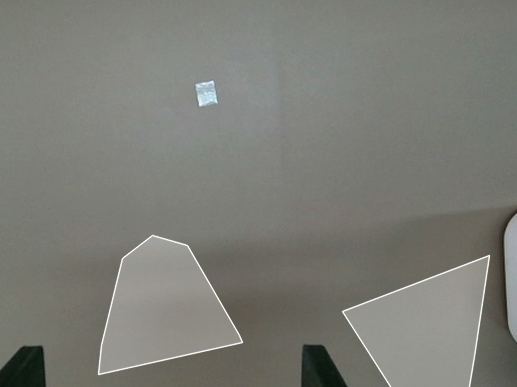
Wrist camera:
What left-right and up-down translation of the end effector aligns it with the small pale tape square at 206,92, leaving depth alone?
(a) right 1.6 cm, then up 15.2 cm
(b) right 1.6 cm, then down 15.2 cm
(a) right 1.6 cm, then up 15.2 cm
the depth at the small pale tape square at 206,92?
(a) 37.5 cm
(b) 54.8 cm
(b) 54.8 cm
